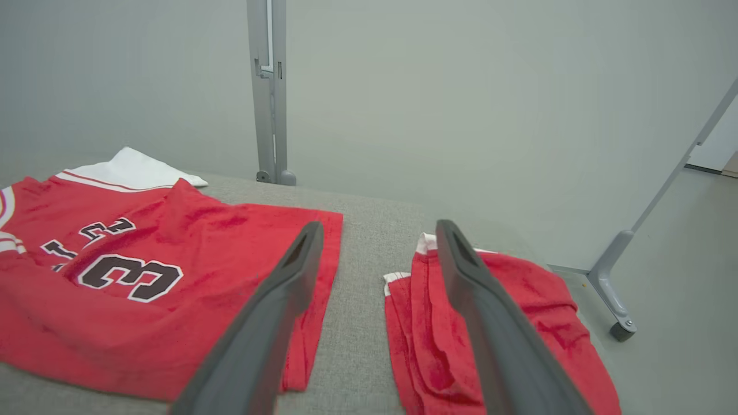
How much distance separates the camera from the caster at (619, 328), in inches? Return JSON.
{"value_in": 29.3}
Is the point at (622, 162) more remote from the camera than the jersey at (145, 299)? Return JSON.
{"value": true}
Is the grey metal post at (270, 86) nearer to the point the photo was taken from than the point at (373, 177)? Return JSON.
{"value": true}
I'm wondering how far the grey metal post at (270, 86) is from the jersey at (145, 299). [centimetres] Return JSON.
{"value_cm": 55.0}
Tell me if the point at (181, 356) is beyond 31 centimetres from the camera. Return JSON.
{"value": false}
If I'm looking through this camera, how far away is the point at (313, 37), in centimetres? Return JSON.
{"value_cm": 59.3}
